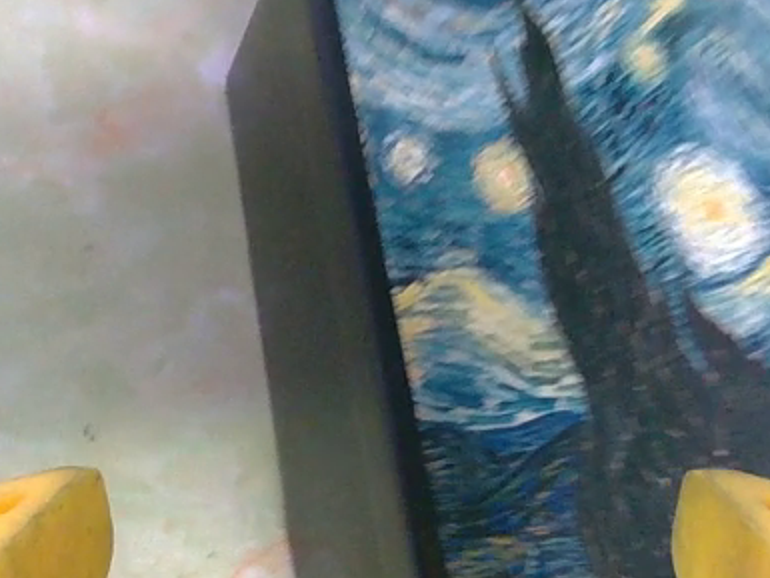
Q1. Tell me whether the dark box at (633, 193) sits left of the fingers.
A1. no

Q2. Robot self-check: advance 14 cm in gripper direction; still short of the dark box?
A2. no

